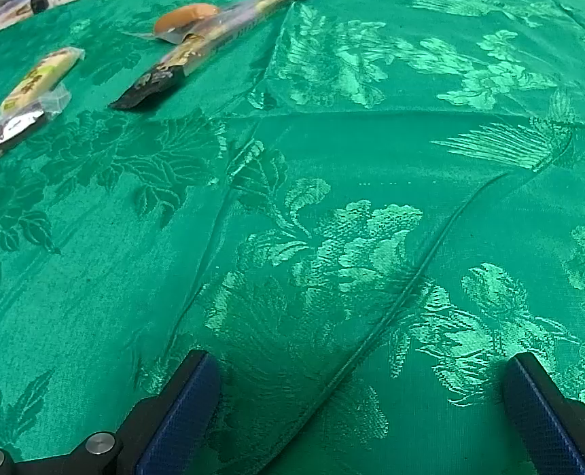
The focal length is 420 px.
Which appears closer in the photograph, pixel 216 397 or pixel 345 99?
pixel 216 397

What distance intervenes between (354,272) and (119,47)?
28.7cm

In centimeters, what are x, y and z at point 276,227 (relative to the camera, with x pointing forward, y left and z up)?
(15.5, 0.6, 0.4)

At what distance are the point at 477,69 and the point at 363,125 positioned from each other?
91 millimetres

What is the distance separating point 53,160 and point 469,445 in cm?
24.3

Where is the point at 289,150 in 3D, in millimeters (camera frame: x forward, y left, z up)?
(182, 2, 38)

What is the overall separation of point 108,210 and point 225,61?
129 mm

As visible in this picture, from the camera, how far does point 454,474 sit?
94mm

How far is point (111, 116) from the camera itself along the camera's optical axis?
23.0cm

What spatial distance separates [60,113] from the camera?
9.69 inches

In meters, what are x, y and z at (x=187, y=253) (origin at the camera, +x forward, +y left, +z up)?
(0.154, 0.040, -0.006)

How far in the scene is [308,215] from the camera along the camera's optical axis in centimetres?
15.7

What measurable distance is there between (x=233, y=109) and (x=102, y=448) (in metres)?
0.177

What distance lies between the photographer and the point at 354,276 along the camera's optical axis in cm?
13.8

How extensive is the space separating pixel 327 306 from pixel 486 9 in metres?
0.294

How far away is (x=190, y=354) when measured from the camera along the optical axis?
0.111m

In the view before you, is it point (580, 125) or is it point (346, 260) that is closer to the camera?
point (346, 260)

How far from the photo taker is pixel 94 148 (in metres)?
0.212

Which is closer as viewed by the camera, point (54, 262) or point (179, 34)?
point (54, 262)

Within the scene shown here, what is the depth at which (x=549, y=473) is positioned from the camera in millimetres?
68

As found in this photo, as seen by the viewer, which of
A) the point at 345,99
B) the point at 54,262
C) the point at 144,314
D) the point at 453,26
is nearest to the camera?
the point at 144,314

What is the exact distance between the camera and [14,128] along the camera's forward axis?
0.760 feet

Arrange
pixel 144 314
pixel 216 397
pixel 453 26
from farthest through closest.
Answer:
pixel 453 26
pixel 144 314
pixel 216 397
